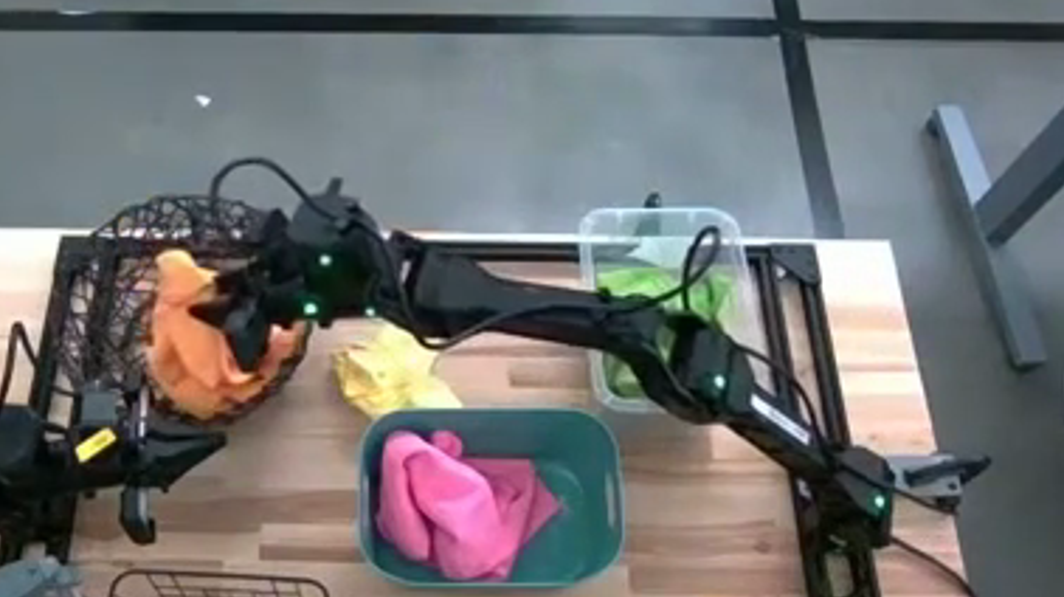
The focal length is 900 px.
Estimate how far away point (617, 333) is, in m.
0.765
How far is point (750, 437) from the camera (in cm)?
86.2
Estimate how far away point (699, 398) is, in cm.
78.6
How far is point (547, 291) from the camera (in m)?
0.792
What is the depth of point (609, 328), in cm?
76.7
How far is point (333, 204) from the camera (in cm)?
77.9
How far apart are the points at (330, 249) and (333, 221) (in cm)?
2.7
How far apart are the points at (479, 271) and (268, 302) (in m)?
0.207
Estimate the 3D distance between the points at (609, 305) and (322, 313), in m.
0.268
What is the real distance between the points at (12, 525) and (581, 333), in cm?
60.0
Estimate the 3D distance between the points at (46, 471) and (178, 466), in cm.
12.2
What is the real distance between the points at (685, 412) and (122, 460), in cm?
52.6
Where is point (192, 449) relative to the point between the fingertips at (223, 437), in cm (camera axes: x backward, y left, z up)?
1.7, 2.7, -1.0
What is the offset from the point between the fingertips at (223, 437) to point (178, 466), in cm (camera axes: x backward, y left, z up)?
0.4, 4.4, -2.8
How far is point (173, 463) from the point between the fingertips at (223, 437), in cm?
5.5
